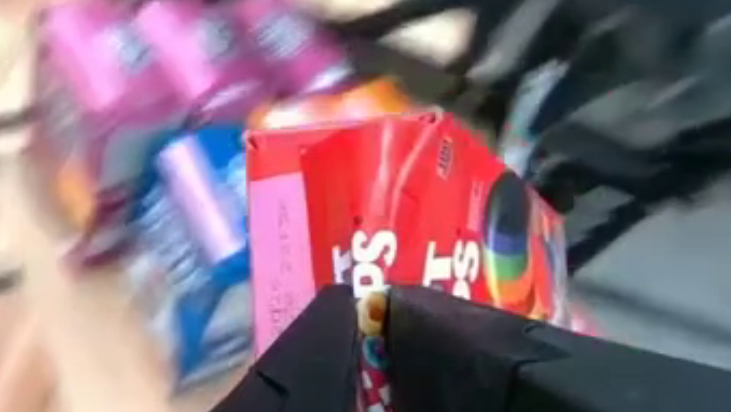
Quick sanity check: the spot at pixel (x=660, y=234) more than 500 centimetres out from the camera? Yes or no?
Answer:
No.
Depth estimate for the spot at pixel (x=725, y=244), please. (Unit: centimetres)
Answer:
About 225 centimetres.
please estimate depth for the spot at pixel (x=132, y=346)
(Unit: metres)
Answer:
About 0.35 metres.
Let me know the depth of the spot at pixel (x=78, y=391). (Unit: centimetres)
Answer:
About 33 centimetres.
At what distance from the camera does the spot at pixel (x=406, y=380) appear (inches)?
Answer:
About 4 inches.
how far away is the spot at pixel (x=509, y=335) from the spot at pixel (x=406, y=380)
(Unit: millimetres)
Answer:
About 19 millimetres.
